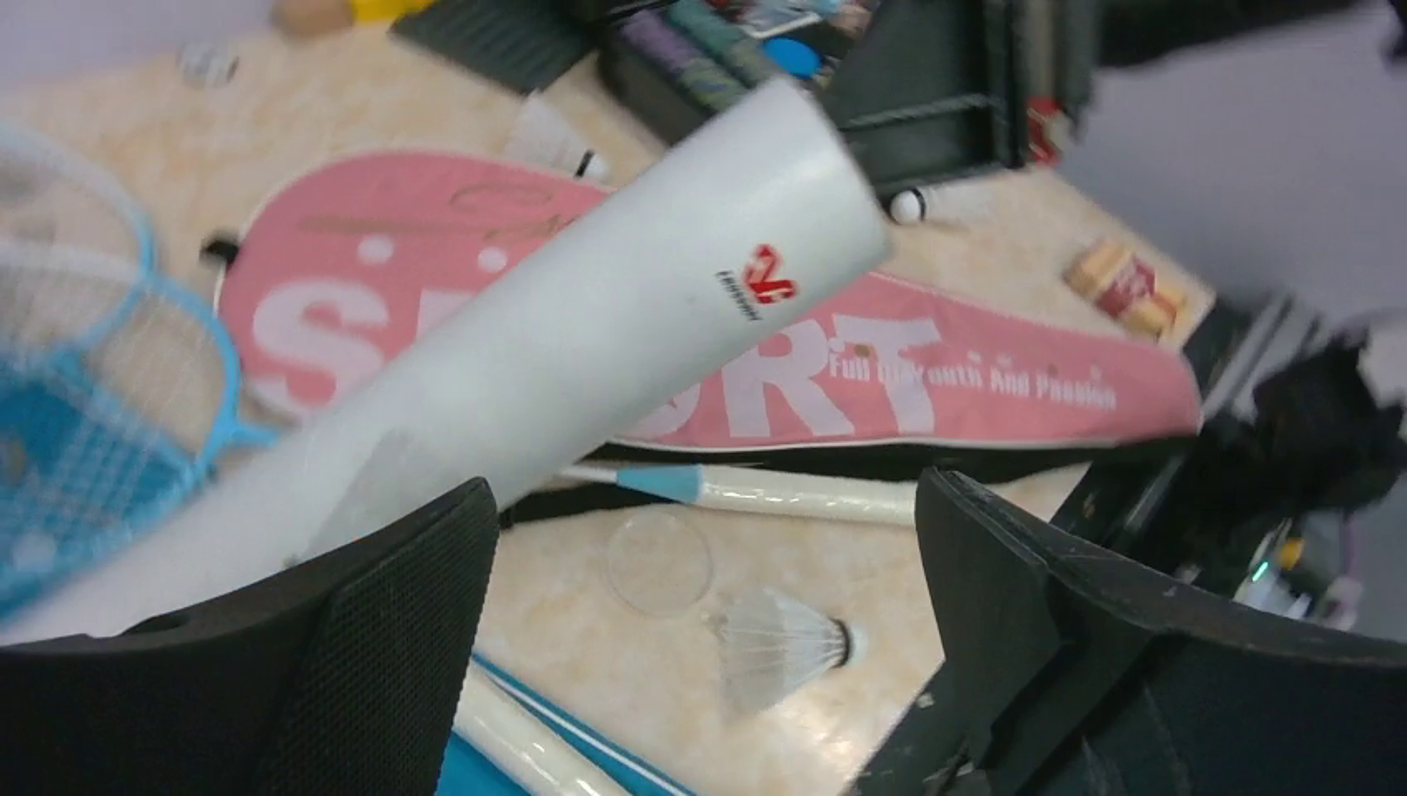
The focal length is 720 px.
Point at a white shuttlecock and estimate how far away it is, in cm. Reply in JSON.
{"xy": [783, 642], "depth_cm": 36.7}
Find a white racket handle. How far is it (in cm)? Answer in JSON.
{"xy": [740, 490], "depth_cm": 42.8}
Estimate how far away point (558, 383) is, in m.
0.204
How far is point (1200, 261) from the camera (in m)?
0.737
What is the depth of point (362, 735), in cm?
8.8
